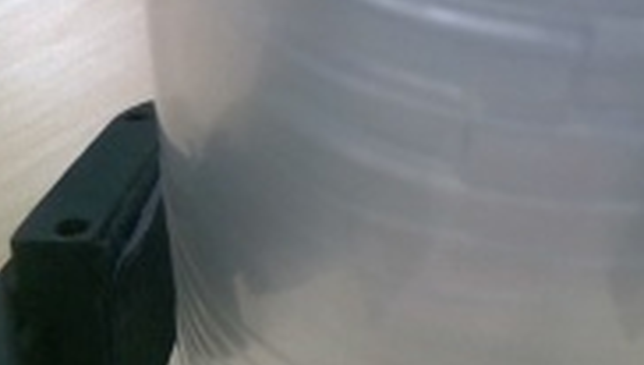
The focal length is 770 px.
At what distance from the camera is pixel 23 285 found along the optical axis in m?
0.072

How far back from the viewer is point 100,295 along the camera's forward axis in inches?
2.82

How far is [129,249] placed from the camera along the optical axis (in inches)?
2.98

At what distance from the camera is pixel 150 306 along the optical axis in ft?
0.266

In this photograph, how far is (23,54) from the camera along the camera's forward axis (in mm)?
298

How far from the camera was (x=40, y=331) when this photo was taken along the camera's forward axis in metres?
0.072

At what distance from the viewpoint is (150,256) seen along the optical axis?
80 mm

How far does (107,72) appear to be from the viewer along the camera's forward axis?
291mm
